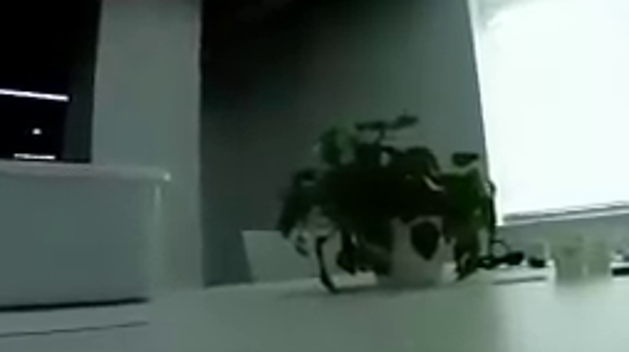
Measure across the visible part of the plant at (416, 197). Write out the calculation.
True size ≈ 39.1 cm
Endpoints: (284, 210), (493, 190)
Size in pixels = √((493 − 284)² + (210 − 190)²) = 210 px
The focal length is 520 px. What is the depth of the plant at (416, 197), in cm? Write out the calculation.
Distance from the camera = focal length × true size / size in pixels = 520 × 39.1 / 210 = 96.8 cm
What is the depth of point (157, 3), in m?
3.21
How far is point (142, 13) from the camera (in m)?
3.12
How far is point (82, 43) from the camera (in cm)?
306.0
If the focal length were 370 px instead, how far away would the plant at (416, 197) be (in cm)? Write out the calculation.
Distance from the camera = focal length × true size / size in pixels = 370 × 39.1 / 210 = 68.9 cm
